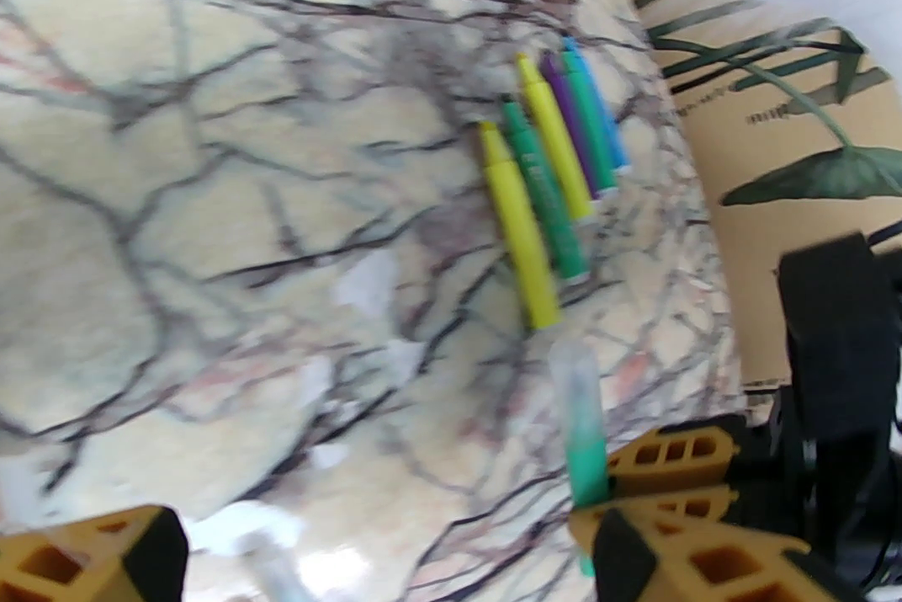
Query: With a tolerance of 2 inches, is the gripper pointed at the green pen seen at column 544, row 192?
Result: No.
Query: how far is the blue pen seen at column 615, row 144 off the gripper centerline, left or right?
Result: Right by 7.5 inches.
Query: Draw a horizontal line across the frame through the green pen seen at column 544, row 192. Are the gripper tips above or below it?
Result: Below.
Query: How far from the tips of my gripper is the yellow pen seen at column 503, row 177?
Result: Roughly 9.3 inches.
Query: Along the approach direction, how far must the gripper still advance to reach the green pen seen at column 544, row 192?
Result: Roughly 9.6 inches.
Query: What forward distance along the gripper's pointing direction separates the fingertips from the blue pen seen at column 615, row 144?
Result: Roughly 12.9 inches.
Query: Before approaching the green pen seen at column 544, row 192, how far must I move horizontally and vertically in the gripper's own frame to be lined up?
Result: Right by 4.2 inches, down by 1.1 inches.
